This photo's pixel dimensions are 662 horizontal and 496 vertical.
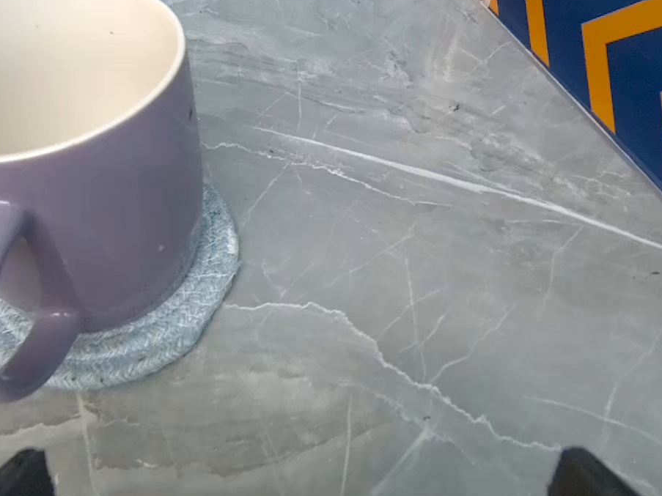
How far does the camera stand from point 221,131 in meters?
0.258

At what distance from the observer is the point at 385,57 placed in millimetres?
313

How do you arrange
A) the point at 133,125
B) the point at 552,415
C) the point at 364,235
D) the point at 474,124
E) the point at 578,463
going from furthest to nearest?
the point at 474,124
the point at 364,235
the point at 552,415
the point at 133,125
the point at 578,463

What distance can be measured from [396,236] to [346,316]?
47mm

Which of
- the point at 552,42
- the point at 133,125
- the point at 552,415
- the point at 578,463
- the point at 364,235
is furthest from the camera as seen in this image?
the point at 552,42

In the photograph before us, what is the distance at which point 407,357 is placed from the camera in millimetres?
194

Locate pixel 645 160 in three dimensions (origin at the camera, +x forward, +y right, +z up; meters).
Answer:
(0.344, 0.215, 0.058)

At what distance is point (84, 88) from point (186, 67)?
6.2 cm

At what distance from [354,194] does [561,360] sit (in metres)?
0.109

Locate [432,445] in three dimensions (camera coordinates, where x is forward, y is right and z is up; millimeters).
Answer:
(177, 34, -61)

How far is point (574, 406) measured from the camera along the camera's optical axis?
190 millimetres

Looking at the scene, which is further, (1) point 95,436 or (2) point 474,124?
(2) point 474,124

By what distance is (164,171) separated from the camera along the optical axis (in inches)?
5.58

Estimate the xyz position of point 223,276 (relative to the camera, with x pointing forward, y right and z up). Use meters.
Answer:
(0.200, -0.044, -0.010)

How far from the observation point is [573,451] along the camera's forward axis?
0.095 meters

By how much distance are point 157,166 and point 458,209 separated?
151 mm

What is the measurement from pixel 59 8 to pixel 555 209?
229mm

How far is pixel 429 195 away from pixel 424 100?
74 mm

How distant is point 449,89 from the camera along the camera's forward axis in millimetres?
299

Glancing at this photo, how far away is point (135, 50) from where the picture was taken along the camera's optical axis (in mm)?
164

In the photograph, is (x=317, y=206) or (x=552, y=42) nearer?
(x=317, y=206)

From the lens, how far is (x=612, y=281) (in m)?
0.224

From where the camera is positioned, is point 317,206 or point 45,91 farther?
point 317,206
